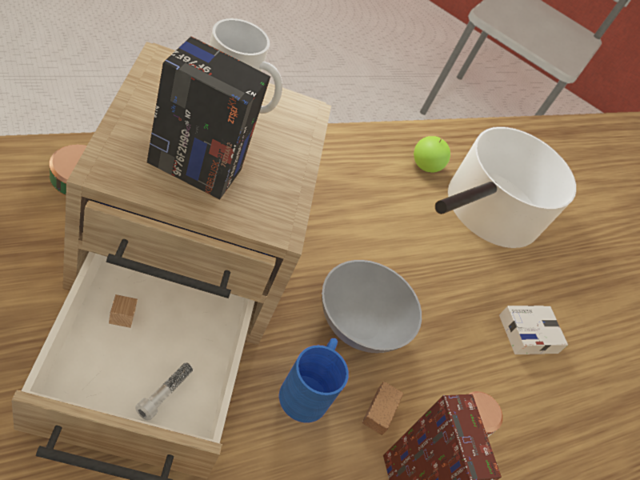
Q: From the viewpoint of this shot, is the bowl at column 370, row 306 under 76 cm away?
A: No
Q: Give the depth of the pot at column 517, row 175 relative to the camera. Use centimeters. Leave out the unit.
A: 131.8
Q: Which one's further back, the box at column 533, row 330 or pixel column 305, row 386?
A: box at column 533, row 330
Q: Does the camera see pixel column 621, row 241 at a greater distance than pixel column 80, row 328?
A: Yes
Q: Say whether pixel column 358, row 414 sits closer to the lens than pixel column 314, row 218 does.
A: Yes
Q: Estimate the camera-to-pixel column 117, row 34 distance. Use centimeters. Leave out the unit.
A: 239.1
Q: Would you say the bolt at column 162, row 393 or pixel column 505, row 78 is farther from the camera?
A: pixel column 505, row 78
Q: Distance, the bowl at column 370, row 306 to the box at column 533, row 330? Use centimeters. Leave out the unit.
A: 27.0
